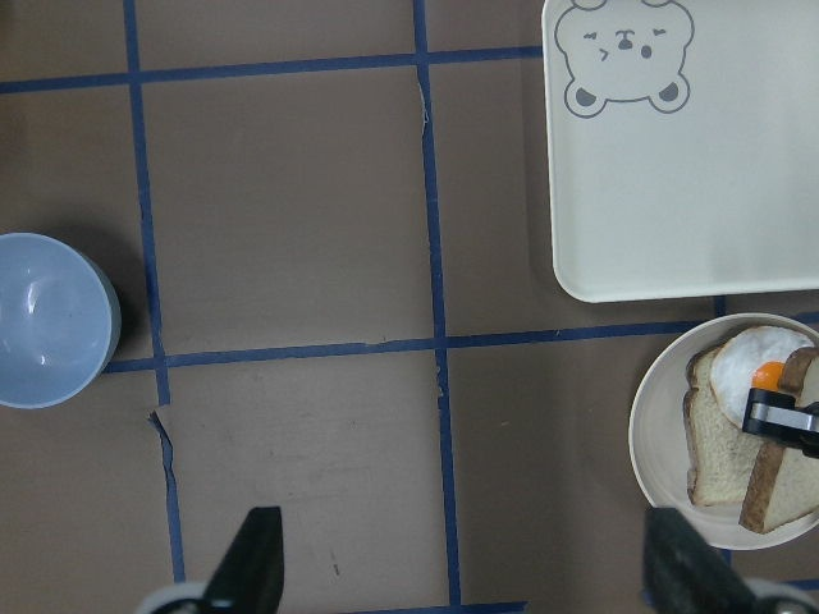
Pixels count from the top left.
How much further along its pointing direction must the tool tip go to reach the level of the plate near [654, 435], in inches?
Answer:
13.4
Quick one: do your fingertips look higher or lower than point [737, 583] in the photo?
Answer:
higher
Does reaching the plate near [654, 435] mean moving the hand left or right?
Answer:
right
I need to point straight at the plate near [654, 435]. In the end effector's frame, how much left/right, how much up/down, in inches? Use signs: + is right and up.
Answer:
(7.5, -3.5)
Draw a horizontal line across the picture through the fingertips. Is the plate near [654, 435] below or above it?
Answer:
above
